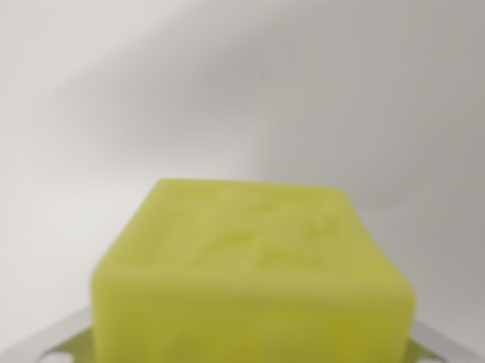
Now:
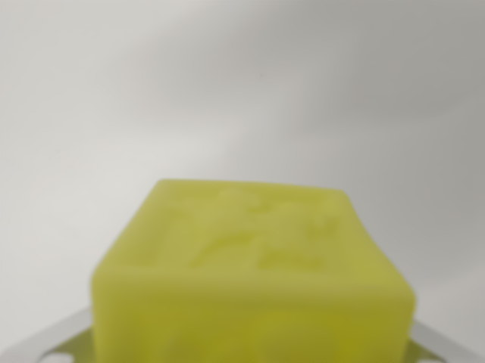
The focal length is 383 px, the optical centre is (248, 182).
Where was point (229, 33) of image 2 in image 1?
[218, 18]
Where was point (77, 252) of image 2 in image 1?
[17, 316]
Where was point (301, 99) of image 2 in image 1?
[320, 113]
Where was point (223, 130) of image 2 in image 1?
[212, 155]
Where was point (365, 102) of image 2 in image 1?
[411, 117]
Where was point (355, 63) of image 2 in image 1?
[399, 61]
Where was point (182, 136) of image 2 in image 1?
[153, 164]
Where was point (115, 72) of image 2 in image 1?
[55, 74]
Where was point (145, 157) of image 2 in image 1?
[103, 193]
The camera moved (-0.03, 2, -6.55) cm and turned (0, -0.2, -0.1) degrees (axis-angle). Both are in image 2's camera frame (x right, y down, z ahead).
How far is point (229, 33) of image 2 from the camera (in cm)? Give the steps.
In image 1: (218, 18)
Lens distortion: small
With the camera's turn undone = (218, 18) rotated by (0, 0.2, 0.1) degrees = (220, 18)
Disparity in y = 18 - 33 = -15 px
Pixels from centre = 18 - 182 = -164 px
Depth = (focal length * move down - pixels from centre * move ahead) / disparity = (383 * 2 - (-164) * (-6.55)) / (-15) = (766 - 1074.2) / (-15) = -308.2 / (-15) = 20.5 cm
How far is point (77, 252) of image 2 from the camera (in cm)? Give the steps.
In image 1: (17, 316)
Lens distortion: small
With the camera's turn undone = (17, 316) rotated by (0, 0.2, 0.1) degrees = (19, 315)
Disparity in y = 315 - 252 = 63 px
Pixels from centre = 315 - 182 = 133 px
Depth = (focal length * move down - pixels from centre * move ahead) / disparity = (383 * 2 - 133 * (-6.55)) / 63 = (766 - (-871.15)) / 63 = 1637.15 / 63 = 26.0 cm
